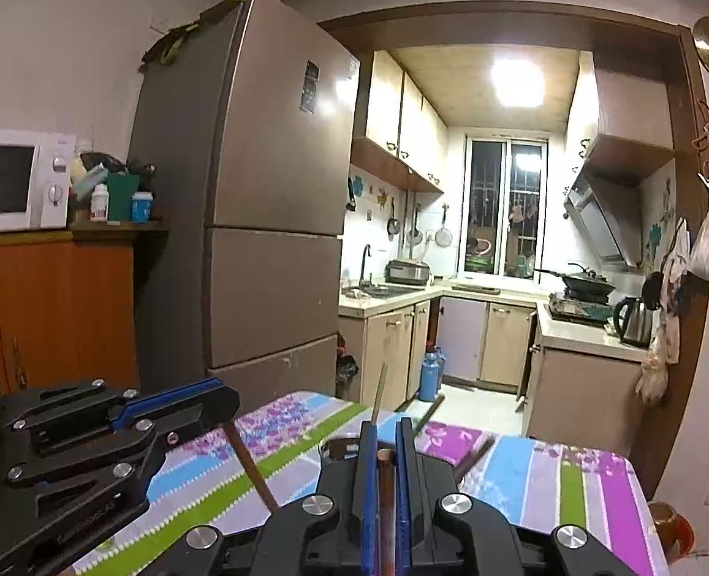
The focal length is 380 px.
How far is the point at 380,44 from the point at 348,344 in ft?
4.824

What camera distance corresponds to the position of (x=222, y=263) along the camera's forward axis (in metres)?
0.882

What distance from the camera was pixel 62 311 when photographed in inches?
28.29

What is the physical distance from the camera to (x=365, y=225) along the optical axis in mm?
2855

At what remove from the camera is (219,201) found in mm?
850

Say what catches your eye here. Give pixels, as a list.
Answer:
- holder (336, 445)
- brown chopstick (386, 563)

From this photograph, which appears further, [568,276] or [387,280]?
[387,280]

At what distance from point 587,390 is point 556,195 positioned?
2.289 meters

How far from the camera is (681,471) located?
86.6cm

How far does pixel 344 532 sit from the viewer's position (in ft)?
0.228

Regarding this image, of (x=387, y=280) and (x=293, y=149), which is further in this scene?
(x=387, y=280)

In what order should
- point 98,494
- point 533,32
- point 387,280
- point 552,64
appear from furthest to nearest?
point 387,280
point 552,64
point 533,32
point 98,494

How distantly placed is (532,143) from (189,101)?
3125mm

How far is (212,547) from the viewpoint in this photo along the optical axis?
0.059 m

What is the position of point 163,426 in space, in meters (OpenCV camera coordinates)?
(-0.079, 0.054, 0.133)

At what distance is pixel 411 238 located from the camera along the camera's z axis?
3521 mm

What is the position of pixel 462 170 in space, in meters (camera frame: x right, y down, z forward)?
(0.985, -1.119, 3.328)

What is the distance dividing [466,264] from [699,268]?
104.18 inches
